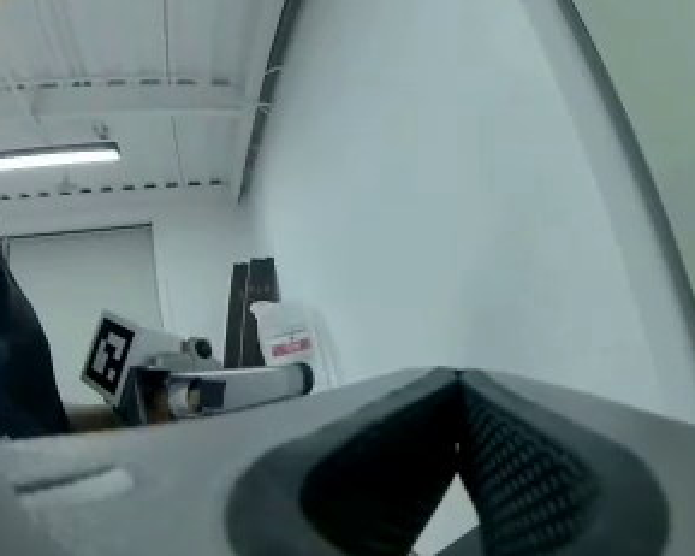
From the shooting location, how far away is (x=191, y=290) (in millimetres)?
3970

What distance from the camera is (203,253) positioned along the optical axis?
4048 mm

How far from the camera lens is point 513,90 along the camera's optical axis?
0.49 m

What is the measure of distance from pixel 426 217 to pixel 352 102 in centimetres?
55.1

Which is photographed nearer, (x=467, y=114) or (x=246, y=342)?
(x=467, y=114)

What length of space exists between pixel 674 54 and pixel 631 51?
77 millimetres

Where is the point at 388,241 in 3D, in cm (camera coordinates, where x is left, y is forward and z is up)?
(-11.2, 102.4, 9.9)

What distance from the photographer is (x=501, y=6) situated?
1.540 feet

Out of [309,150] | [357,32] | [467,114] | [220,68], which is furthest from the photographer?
[220,68]

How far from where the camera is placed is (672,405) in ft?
1.21

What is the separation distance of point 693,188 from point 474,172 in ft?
1.26

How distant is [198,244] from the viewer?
4.04 m

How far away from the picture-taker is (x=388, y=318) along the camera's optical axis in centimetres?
112.2

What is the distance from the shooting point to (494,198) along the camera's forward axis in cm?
59.6

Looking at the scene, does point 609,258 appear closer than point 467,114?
Yes

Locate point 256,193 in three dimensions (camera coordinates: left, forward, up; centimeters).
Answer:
(85.0, 334.8, 73.6)

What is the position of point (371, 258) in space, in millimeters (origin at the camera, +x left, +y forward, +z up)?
(-73, 1158, 59)

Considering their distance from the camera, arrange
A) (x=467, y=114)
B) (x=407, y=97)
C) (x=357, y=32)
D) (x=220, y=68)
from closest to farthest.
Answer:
(x=467, y=114) → (x=407, y=97) → (x=357, y=32) → (x=220, y=68)

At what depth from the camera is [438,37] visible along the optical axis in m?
0.64

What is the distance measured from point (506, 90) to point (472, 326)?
478 mm

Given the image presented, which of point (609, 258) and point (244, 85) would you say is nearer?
point (609, 258)

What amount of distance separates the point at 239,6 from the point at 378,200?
5.086 feet

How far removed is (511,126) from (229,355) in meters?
2.60
